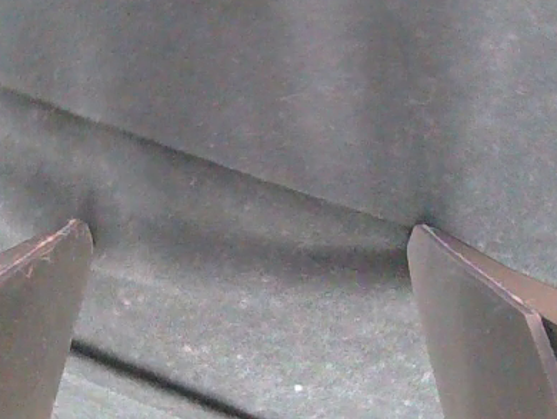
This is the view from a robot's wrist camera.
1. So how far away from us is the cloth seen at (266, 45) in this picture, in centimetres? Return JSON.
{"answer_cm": 12}
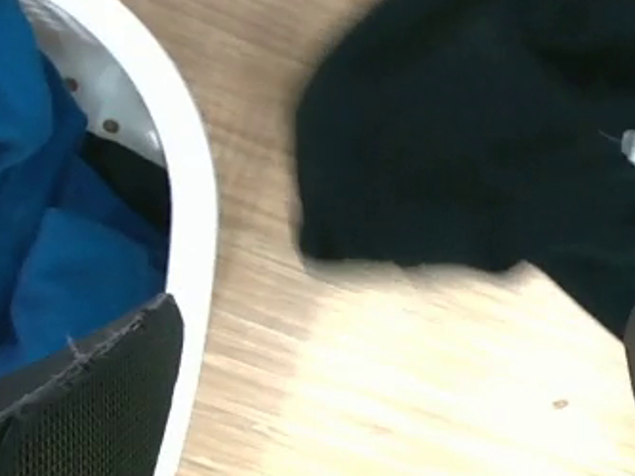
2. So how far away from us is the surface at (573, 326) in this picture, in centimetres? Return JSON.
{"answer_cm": 30}
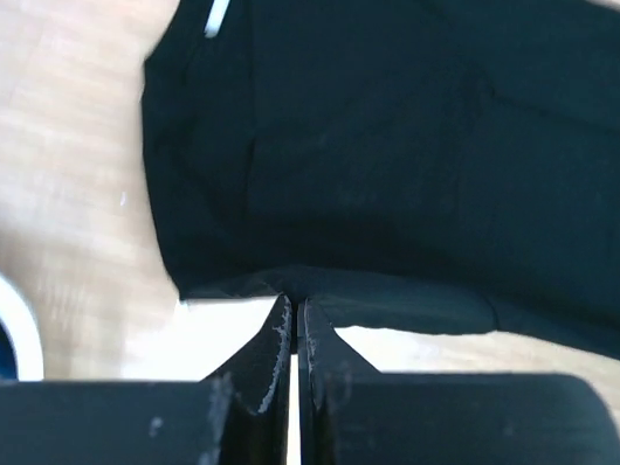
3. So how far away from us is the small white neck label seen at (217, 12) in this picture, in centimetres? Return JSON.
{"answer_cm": 37}
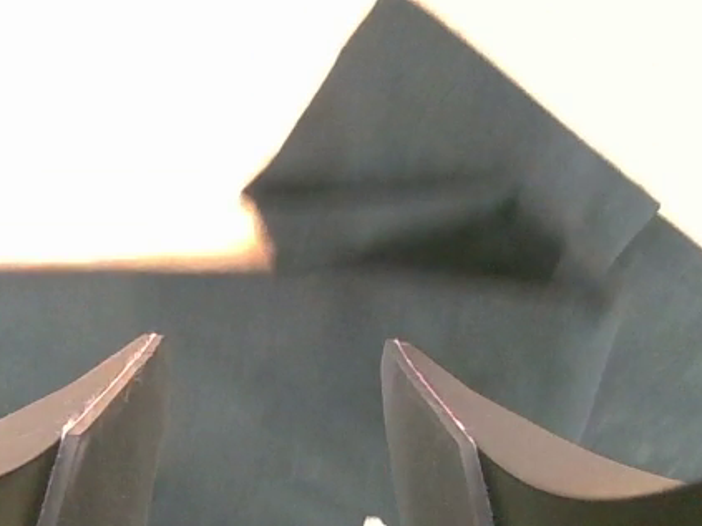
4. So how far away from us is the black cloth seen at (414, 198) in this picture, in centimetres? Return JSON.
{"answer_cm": 19}
